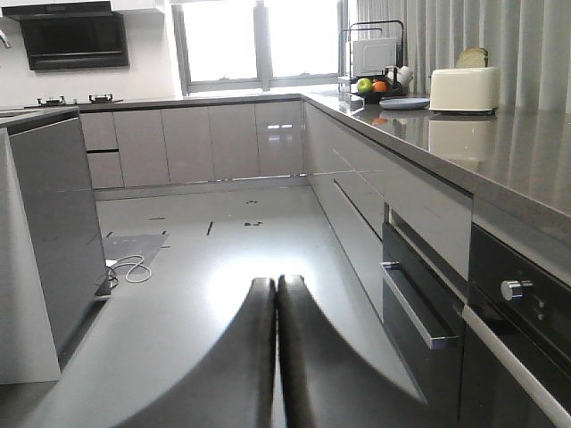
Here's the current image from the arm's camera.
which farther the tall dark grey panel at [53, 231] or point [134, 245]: point [134, 245]
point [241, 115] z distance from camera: 3.76m
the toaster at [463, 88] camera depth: 1.49m
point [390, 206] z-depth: 1.40m
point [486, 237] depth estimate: 0.80m
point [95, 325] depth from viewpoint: 1.90m
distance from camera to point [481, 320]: 0.79m
